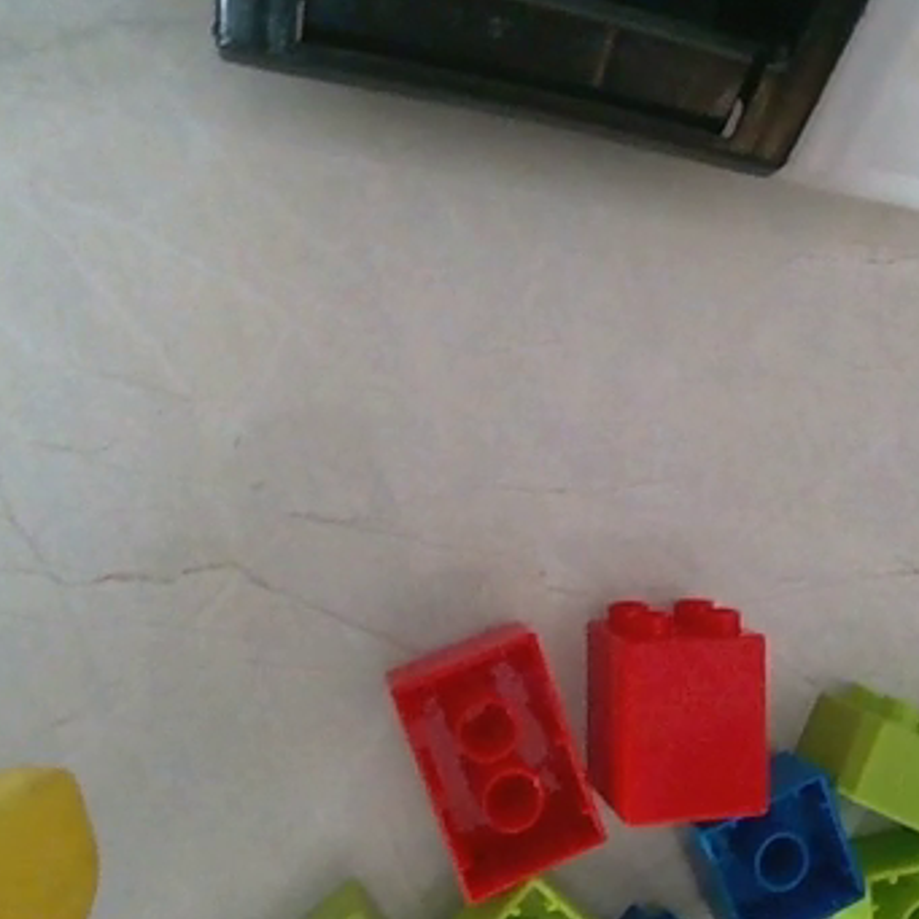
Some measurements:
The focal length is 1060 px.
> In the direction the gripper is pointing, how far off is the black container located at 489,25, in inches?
5.9 inches
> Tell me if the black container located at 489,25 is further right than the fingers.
nope
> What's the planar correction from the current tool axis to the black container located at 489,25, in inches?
left by 0.9 inches / up by 2.0 inches
